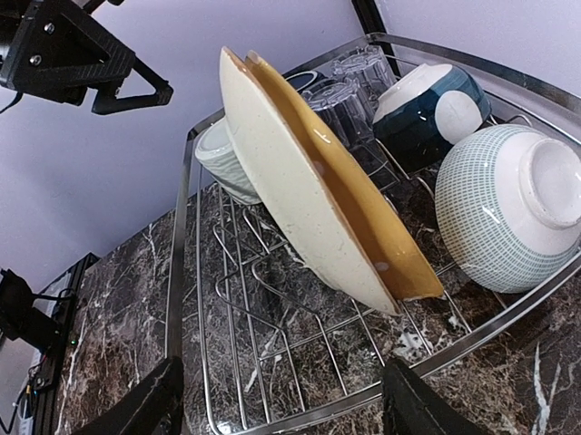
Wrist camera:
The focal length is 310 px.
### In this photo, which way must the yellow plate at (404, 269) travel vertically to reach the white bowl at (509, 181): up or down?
Up.

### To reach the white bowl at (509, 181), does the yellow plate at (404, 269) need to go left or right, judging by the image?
Right.

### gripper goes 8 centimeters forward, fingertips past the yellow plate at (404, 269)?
Yep.

